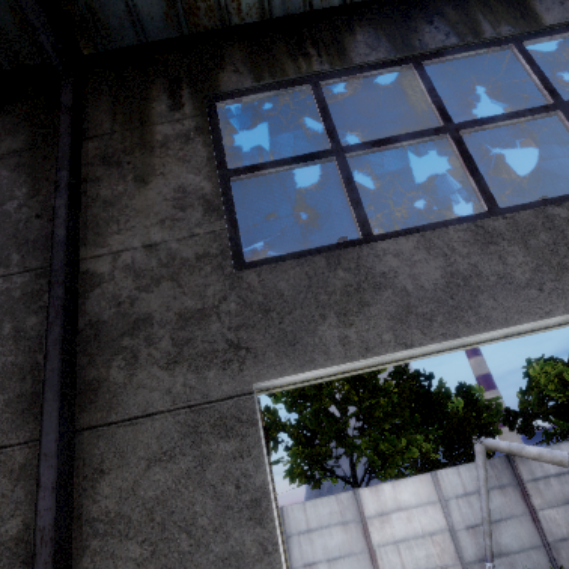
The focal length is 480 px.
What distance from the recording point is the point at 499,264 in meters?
3.79

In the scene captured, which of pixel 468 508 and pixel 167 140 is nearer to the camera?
pixel 167 140

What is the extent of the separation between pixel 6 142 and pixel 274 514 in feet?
13.7

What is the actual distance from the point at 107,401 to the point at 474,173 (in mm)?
3528

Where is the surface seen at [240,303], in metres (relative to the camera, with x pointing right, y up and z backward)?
(-0.35, -0.13, -3.79)

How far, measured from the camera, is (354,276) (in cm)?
382

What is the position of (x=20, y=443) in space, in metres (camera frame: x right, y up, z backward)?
(-1.83, -1.07, -3.46)

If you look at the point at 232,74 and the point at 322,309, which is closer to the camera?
the point at 322,309

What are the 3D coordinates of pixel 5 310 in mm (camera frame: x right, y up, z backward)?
(-2245, -192, -3881)

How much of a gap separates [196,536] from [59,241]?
7.74 feet

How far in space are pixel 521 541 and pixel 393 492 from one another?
4374mm

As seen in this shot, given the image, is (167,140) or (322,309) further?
(167,140)

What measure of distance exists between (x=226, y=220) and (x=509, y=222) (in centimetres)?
236

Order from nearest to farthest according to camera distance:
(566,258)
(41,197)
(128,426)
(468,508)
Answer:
(128,426), (566,258), (41,197), (468,508)

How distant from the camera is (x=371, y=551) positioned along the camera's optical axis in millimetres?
18111

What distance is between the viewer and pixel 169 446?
3402 mm

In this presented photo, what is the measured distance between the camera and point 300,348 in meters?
3.62

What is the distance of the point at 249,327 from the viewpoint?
146 inches

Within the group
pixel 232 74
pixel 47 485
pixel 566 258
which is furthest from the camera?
pixel 232 74

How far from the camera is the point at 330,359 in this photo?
11.7ft

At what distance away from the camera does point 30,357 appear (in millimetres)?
3712

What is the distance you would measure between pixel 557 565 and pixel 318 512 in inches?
316

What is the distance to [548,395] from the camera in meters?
23.7
